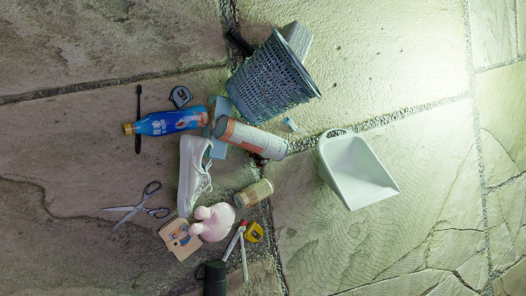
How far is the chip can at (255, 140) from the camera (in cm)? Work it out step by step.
Opposite edges: (215, 124), (287, 152)
True span parallel to the image plane ≈ 21.3 cm
Span in pixels = sqrt((287 - 215)^2 + (152 - 124)^2) = 77 px
Focal length ≈ 380 px
Depth = focal length * true span / span in pixels = 380 * 21.3 / 77 = 105.1 cm
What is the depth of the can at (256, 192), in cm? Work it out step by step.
Opposite edges: (235, 203), (272, 183)
True span parallel to the image plane ≈ 12.8 cm
Span in pixels = sqrt((272 - 235)^2 + (203 - 183)^2) = 42 px
Depth = focal length * true span / span in pixels = 380 * 12.8 / 42 = 115.8 cm
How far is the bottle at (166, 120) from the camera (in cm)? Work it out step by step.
Opposite edges: (123, 129), (208, 115)
True span parallel to the image plane ≈ 22.4 cm
Span in pixels = sqrt((208 - 123)^2 + (129 - 115)^2) = 86 px
Depth = focal length * true span / span in pixels = 380 * 22.4 / 86 = 99.0 cm
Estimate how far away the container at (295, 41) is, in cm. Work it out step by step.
Opposite edges: (281, 28), (304, 61)
True span parallel to the image plane ≈ 12.3 cm
Span in pixels = sqrt((304 - 281)^2 + (61 - 28)^2) = 40 px
Depth = focal length * true span / span in pixels = 380 * 12.3 / 40 = 116.8 cm
